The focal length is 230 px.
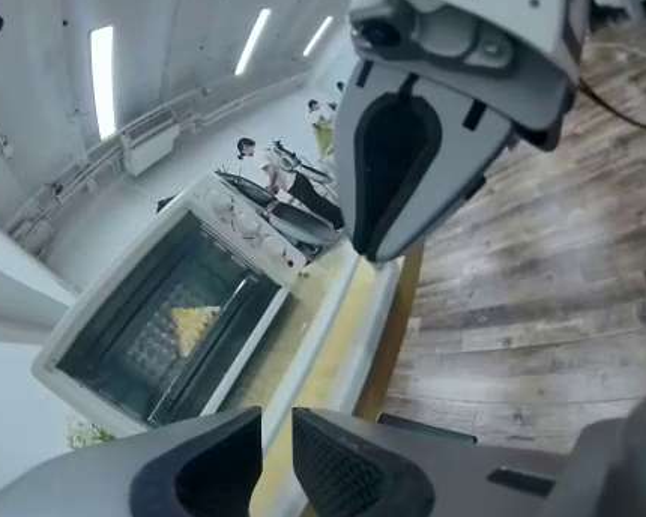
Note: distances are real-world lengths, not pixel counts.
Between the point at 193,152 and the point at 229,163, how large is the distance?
2.138ft

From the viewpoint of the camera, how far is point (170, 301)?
1.067ft

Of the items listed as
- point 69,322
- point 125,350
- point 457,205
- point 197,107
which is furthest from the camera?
point 197,107

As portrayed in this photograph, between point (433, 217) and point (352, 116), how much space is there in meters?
0.076

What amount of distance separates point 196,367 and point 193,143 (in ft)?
14.278

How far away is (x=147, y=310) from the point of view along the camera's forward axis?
29.2 centimetres

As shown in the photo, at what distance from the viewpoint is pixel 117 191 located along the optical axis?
2.575m

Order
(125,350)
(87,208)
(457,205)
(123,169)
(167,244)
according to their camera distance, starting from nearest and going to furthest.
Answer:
(457,205) → (125,350) → (167,244) → (87,208) → (123,169)

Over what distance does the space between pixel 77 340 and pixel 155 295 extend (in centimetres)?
14.8

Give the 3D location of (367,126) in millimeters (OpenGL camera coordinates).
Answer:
(27, 76, -129)

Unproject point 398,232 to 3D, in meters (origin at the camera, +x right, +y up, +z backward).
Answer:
(0.040, 0.014, -0.124)

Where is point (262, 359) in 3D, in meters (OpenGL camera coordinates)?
(-0.089, -0.154, -0.312)

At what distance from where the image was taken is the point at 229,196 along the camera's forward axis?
373 mm

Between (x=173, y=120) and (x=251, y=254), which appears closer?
(x=251, y=254)

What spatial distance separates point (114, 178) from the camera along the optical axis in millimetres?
2584

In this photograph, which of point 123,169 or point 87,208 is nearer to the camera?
point 87,208

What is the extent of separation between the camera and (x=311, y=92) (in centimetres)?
555.4

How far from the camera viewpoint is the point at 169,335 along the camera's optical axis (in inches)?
11.70

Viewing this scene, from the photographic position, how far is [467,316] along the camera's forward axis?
3.042ft

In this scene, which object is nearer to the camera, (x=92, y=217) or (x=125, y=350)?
(x=125, y=350)

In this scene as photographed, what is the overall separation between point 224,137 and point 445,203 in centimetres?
469.9

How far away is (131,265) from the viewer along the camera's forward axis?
0.815ft

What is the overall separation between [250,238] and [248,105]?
5.316m
